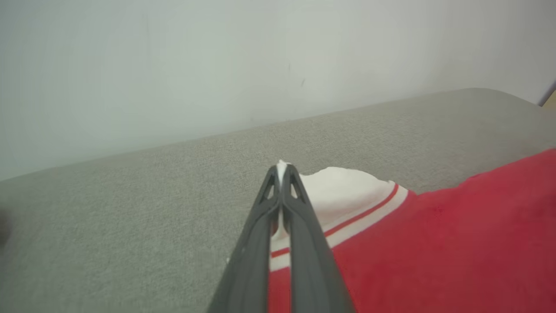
Measured from the camera, the spot at pixel [118, 54] is 320 millimeters away.
Out of the spot at pixel [459, 82] and the spot at pixel [434, 41], the one further from the camera is the spot at pixel [459, 82].
Looking at the spot at pixel [96, 247] and the spot at pixel [132, 171], the camera sits closer to the spot at pixel [96, 247].
Of the pair the spot at pixel [165, 181] and the spot at pixel [456, 39], the one farther out is the spot at pixel [456, 39].
The spot at pixel [456, 39] and the spot at pixel [96, 247] sit about 793 millimeters from each other.
